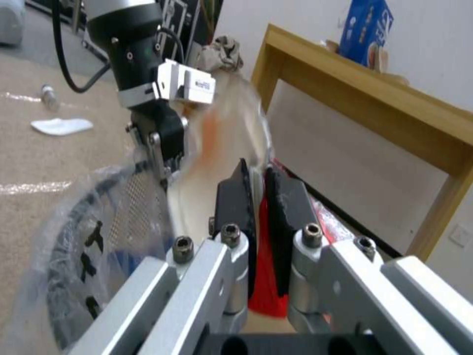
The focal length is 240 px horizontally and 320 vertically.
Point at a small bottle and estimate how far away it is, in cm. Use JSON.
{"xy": [48, 95], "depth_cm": 106.0}
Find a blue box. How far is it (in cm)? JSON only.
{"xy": [370, 18], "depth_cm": 115.7}
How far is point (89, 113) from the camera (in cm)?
117.1
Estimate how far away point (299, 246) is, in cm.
8.7
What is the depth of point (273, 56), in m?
1.43
